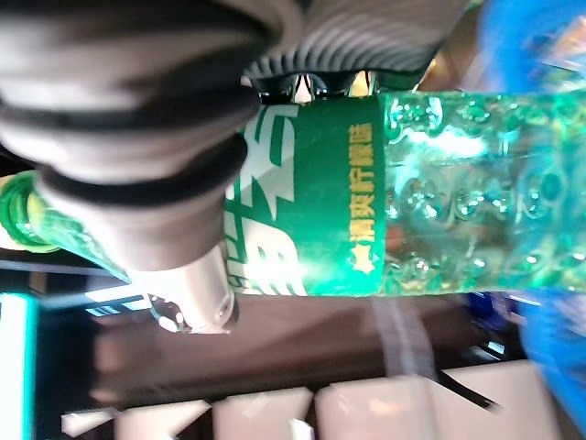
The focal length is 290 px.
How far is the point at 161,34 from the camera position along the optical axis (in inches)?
1.71

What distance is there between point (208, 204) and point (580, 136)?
116 millimetres

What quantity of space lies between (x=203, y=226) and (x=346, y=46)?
0.183 ft

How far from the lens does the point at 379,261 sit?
97mm

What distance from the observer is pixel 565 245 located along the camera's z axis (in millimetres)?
93

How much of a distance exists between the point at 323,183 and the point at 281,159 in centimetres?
1.5

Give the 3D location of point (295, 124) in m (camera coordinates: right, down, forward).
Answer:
(0.005, -0.035, 0.093)

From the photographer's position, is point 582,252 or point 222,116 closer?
point 222,116

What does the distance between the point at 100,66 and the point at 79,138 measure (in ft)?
0.04

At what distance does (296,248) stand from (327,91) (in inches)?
2.25

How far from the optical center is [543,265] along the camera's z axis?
9.6cm

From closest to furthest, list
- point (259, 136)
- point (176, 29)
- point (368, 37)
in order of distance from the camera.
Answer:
point (176, 29)
point (368, 37)
point (259, 136)

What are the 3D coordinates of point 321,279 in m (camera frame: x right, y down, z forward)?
(0.015, 0.016, 0.101)

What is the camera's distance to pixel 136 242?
0.07m

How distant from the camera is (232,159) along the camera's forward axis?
6.8 centimetres

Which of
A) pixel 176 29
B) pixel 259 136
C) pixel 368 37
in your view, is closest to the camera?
pixel 176 29

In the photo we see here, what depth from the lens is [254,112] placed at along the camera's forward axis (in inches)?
2.51

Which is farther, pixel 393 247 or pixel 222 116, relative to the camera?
pixel 393 247

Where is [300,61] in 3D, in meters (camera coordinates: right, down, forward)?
(0.006, -0.045, 0.075)

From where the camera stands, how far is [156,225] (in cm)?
6.3

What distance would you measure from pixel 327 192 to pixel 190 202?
4.5cm

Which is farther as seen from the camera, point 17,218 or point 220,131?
point 17,218

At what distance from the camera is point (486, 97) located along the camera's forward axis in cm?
9.4
